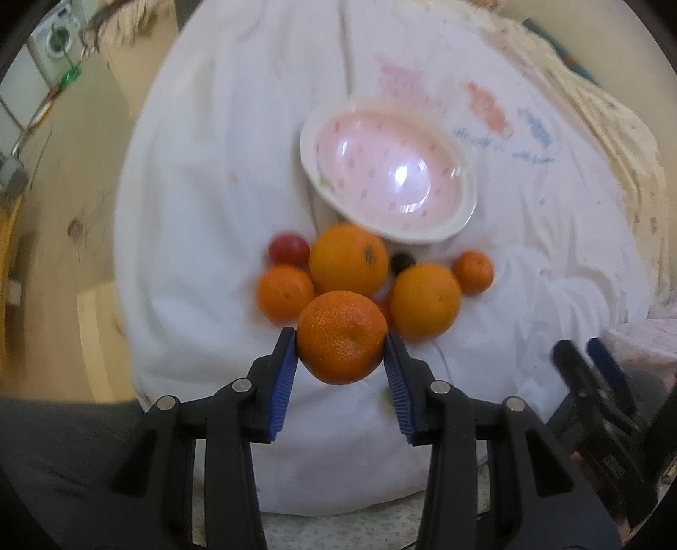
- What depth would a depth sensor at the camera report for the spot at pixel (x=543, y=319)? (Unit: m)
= 0.250
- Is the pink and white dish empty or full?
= Empty
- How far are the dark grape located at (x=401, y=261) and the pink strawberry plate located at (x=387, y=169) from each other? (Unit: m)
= 0.112
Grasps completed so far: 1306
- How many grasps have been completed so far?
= 1306 grasps
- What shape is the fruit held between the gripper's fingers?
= Round, slightly flattened
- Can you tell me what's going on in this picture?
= A gripper holds an orange citrus fruit above a white cloth where more fruit and a pink and white dish are laid out.
